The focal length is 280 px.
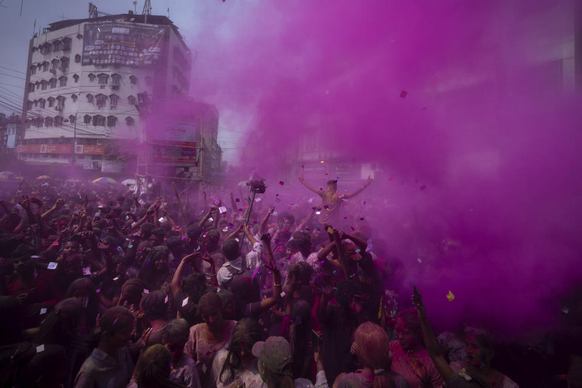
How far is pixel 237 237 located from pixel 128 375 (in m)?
3.88

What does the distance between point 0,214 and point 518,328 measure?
11.8m

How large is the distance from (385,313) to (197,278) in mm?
2084

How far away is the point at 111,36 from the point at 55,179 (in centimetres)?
2466

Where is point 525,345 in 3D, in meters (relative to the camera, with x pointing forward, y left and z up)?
(2.82, -2.38, -1.55)

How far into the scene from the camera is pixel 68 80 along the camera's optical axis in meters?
43.1

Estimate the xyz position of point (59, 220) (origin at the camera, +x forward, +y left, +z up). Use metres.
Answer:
(5.69, 4.75, -0.54)

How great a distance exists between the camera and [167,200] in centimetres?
1235

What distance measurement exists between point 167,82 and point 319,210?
1700 inches

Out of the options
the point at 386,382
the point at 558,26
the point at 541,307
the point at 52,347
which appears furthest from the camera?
the point at 558,26

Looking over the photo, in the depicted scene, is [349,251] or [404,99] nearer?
[349,251]

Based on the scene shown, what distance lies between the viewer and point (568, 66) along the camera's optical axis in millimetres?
5625

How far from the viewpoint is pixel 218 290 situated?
294cm

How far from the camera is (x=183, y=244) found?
15.0 ft

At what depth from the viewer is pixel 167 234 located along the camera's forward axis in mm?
5379

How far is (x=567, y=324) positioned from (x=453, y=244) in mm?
1818

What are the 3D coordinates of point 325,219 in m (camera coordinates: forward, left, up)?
(6.73, -0.83, -0.61)

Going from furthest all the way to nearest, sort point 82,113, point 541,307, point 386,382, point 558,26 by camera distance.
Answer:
1. point 82,113
2. point 558,26
3. point 541,307
4. point 386,382

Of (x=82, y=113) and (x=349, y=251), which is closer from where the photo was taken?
(x=349, y=251)

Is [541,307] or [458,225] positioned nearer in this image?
[541,307]

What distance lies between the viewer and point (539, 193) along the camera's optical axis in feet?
14.6

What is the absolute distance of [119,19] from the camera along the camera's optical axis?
4197 cm

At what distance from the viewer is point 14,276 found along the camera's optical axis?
311 cm
